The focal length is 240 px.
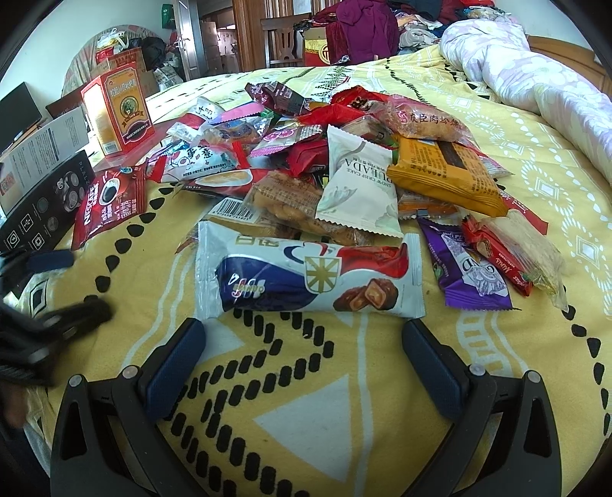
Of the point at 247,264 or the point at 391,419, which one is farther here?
the point at 247,264

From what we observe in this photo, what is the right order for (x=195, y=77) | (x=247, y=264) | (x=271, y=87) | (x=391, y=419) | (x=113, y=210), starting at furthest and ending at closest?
(x=195, y=77) > (x=271, y=87) > (x=113, y=210) > (x=247, y=264) > (x=391, y=419)

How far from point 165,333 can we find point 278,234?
0.076 m

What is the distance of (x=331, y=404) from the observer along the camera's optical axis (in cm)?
6.8

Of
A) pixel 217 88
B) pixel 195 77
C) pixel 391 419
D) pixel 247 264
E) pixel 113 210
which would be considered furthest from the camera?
pixel 195 77

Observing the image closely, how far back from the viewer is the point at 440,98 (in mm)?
361

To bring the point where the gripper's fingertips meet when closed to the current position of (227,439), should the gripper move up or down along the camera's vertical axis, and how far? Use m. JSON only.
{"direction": "down", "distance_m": 0.026}

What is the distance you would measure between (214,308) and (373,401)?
0.071 m

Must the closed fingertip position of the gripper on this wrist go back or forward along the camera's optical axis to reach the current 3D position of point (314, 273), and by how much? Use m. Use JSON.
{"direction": "back", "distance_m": 0.039}

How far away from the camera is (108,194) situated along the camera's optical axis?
0.167 metres

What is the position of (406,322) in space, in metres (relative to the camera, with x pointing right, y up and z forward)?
(0.042, -0.028, 0.087)

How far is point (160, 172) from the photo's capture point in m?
0.143

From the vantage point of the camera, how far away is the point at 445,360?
2.44 inches

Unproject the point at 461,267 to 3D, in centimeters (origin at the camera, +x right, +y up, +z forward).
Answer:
(7.9, -0.7, 9.9)

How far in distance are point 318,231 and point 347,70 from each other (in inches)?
35.80

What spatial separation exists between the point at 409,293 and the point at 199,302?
0.294 ft

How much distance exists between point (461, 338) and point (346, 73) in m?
0.872

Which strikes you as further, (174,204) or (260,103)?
(260,103)

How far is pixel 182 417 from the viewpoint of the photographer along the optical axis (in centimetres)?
6.3

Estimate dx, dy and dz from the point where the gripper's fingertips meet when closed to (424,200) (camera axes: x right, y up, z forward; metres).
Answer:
(0.073, 0.070, 0.000)

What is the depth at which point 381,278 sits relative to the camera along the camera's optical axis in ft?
0.303

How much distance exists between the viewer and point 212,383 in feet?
0.246

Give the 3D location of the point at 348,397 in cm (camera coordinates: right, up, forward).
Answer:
(1.5, -4.9, 7.0)

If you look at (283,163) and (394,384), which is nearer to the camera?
(394,384)

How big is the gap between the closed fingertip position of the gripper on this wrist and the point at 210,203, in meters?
0.107

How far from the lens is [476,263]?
0.099 m

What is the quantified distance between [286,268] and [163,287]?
0.248 ft
